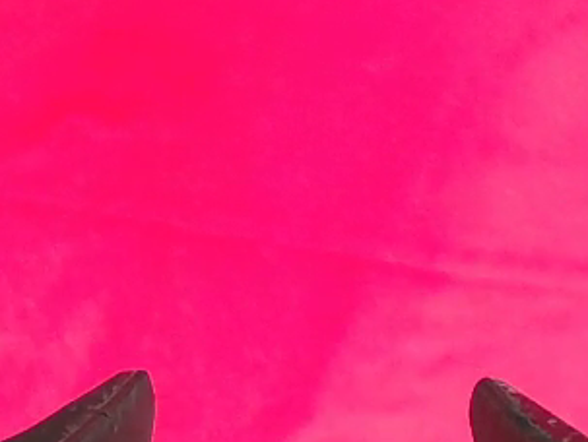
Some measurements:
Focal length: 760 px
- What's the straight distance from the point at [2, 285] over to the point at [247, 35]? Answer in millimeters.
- 107 mm.
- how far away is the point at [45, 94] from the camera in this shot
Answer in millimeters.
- 226 mm.
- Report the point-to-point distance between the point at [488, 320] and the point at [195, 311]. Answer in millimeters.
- 118 mm.
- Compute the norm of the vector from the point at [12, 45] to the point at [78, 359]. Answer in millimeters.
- 98 mm.
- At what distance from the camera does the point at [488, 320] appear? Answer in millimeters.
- 295 mm.
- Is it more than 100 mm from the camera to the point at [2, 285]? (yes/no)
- Yes.
